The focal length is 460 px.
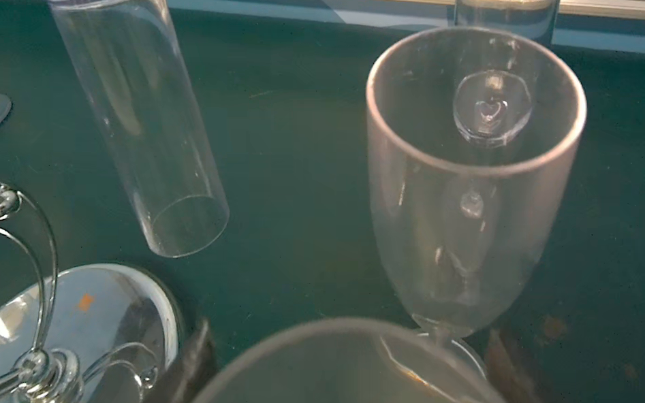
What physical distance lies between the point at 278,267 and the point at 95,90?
0.175m

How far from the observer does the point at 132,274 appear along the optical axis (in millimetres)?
319

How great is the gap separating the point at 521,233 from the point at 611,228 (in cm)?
24.6

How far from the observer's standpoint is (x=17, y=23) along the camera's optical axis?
56.7 cm

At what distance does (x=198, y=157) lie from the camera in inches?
9.43

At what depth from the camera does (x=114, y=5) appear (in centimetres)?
17.2

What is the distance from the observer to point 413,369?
0.083 m

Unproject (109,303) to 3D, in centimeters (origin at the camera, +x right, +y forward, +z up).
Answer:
(-13.0, 30.7, -5.4)

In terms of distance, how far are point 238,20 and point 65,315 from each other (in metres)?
0.344

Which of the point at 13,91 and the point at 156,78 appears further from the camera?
the point at 13,91

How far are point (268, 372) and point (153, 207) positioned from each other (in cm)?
17.2

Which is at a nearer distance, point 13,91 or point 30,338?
point 30,338

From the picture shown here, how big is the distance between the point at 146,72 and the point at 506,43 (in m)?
0.147

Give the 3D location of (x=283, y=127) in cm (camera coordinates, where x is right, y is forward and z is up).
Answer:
(-3.5, 41.1, 6.5)

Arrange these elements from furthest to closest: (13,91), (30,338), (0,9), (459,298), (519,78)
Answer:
(0,9) > (13,91) > (30,338) > (459,298) > (519,78)

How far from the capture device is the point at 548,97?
11.9 cm

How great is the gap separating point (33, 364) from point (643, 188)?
0.401m

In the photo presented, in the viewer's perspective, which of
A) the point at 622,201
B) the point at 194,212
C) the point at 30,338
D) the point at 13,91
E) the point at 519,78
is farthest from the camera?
the point at 13,91

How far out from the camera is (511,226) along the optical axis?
0.119 meters

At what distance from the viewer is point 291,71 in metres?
0.457

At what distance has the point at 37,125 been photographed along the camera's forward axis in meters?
0.449

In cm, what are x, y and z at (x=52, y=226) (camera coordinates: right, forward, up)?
(-20.7, 37.5, -1.4)

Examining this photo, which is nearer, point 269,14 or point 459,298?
point 459,298
